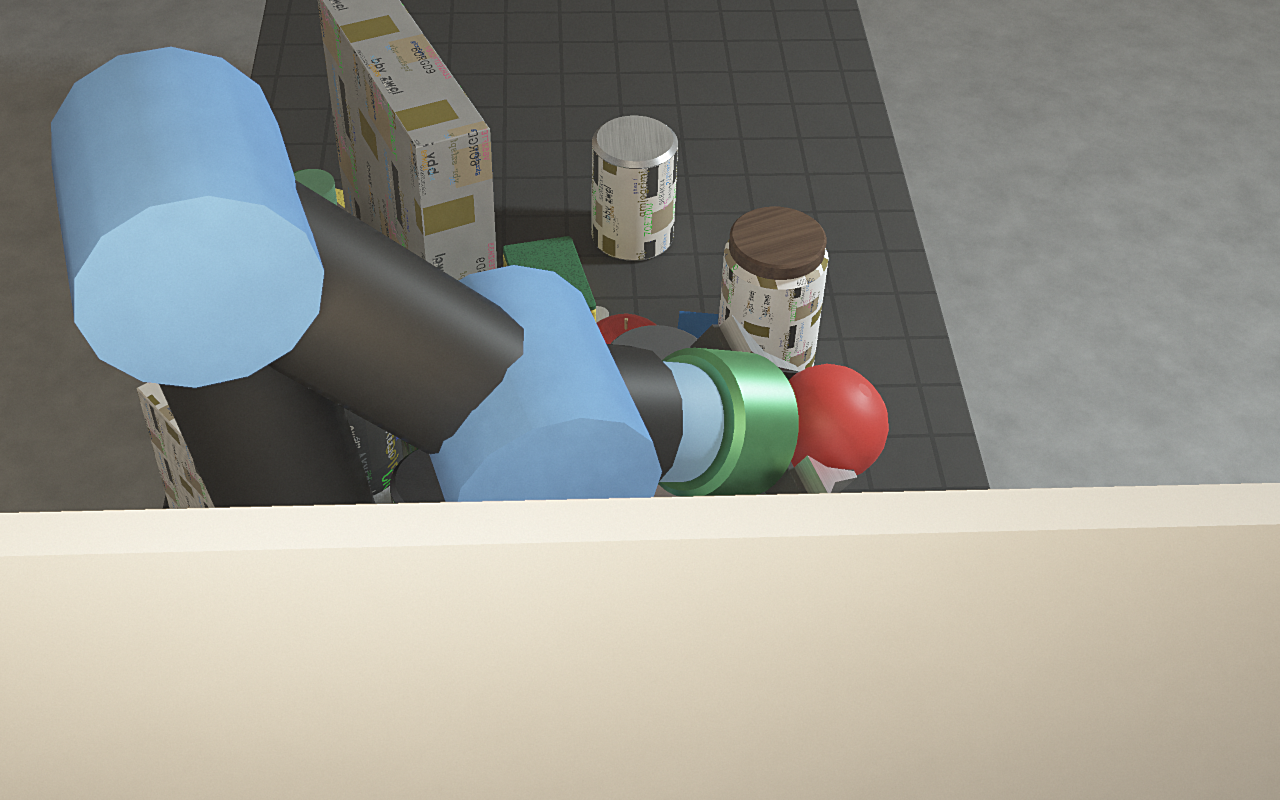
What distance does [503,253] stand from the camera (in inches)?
55.51

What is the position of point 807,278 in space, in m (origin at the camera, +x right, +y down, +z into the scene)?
(0.128, -0.093, 1.243)

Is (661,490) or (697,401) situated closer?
(697,401)

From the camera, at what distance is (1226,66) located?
9.425 ft

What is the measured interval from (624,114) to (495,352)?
90.6 centimetres

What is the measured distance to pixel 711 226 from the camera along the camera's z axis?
1.48 meters

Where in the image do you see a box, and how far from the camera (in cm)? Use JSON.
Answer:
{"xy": [408, 137], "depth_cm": 112.6}

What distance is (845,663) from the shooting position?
638mm

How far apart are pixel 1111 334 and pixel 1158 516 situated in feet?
6.07

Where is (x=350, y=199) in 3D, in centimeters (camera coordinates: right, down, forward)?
(-24.5, -17.0, 137.1)

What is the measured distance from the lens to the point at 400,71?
118.0cm

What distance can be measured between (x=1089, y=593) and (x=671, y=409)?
0.25 m

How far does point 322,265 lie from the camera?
0.69 metres

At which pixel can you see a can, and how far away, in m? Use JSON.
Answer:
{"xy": [633, 187], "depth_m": 1.381}

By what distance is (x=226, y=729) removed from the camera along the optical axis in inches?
25.52

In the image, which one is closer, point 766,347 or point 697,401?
point 697,401

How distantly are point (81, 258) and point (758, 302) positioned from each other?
69.0 cm

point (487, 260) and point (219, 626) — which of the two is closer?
point (219, 626)

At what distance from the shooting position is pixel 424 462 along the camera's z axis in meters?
1.12
